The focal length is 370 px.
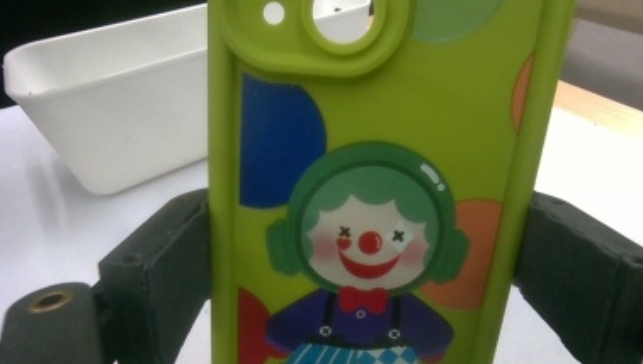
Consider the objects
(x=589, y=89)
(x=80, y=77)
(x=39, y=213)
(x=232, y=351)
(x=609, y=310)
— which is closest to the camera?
(x=609, y=310)

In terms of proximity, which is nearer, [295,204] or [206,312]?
[295,204]

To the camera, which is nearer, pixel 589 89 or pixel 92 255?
pixel 92 255

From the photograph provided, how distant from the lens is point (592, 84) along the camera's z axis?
1.685 m

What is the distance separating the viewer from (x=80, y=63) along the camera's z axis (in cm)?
30.2

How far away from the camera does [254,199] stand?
0.262 ft

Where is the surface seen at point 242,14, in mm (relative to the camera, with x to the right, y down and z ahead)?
(-14, -30, 67)

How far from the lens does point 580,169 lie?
0.949ft

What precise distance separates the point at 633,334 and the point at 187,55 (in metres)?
0.268

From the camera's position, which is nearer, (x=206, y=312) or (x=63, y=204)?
(x=206, y=312)

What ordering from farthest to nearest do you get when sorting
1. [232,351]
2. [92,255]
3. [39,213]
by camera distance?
[39,213]
[92,255]
[232,351]

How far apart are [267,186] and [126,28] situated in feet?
1.004

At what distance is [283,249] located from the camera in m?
0.082

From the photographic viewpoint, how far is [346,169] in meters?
0.076

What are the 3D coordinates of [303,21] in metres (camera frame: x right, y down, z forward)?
(-0.003, -0.029, 0.067)

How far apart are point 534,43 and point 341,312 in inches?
2.72

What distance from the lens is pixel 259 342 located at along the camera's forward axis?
8.9 centimetres

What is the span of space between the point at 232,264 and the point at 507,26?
0.075 meters

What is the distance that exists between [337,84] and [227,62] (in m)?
0.021

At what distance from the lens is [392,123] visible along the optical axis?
7.4 cm

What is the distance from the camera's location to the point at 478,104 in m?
0.073

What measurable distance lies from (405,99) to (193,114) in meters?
0.244

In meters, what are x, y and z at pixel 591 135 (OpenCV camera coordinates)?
(0.239, -0.042, 0.321)
